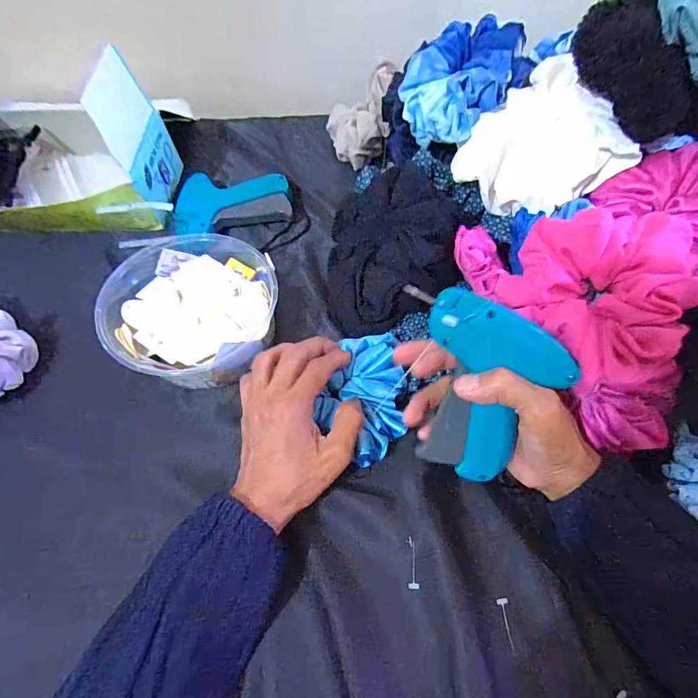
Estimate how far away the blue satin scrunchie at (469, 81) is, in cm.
37.5
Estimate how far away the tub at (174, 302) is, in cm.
37.2
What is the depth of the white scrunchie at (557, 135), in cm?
34.9
